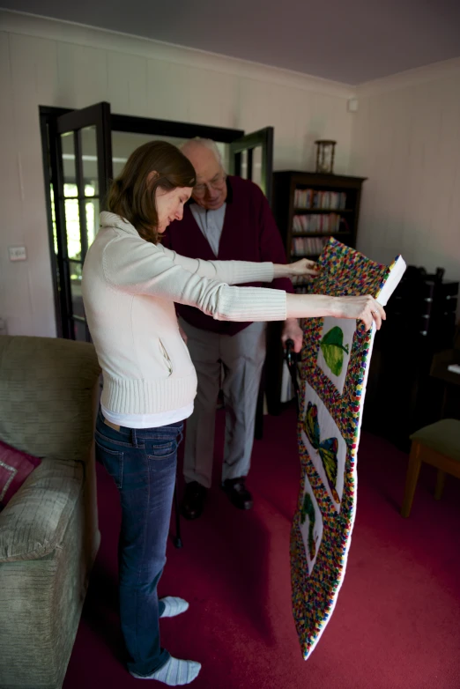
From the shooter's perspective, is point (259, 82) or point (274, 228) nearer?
point (274, 228)

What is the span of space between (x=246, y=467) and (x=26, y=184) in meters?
2.03

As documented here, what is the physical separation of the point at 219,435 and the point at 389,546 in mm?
1339

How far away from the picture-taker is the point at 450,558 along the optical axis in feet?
6.62

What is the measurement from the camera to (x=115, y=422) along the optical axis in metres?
1.20

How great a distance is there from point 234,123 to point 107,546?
2.83m

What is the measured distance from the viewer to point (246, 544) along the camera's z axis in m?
2.07

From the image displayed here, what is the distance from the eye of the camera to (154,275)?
1.02 meters

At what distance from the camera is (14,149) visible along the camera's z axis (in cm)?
264

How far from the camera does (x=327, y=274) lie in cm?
149

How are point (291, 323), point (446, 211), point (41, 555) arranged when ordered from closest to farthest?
point (41, 555) → point (291, 323) → point (446, 211)

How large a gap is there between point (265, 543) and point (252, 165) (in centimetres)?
233

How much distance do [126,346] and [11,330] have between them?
206 centimetres

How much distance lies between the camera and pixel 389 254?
3.74m

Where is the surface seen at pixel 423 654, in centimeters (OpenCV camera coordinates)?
(66, 105, 159)

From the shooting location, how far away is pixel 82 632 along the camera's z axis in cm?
164

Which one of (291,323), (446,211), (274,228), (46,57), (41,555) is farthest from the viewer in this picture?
(446,211)

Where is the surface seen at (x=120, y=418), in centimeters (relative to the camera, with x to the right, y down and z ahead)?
(-28, 19, 119)

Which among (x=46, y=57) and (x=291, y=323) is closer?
(x=291, y=323)

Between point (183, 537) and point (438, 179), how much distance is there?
9.57 ft

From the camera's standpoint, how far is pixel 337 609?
176 cm

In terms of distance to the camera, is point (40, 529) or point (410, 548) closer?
point (40, 529)

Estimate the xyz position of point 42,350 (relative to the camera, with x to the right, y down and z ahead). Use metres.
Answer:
(-0.66, 0.02, 1.65)
